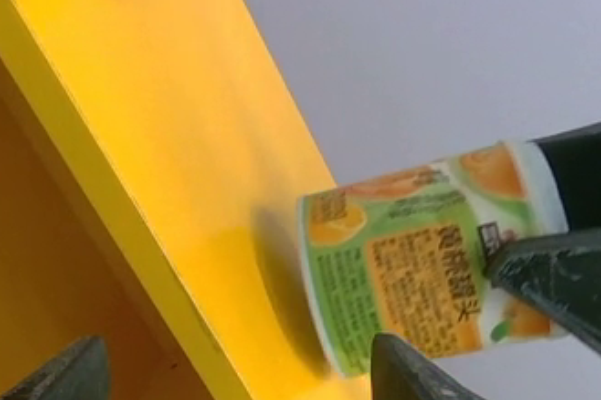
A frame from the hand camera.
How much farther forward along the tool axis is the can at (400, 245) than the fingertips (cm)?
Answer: Looks like 7.7cm.
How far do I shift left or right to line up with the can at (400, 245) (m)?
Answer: 0.056m to the right to line up with the can at (400, 245).
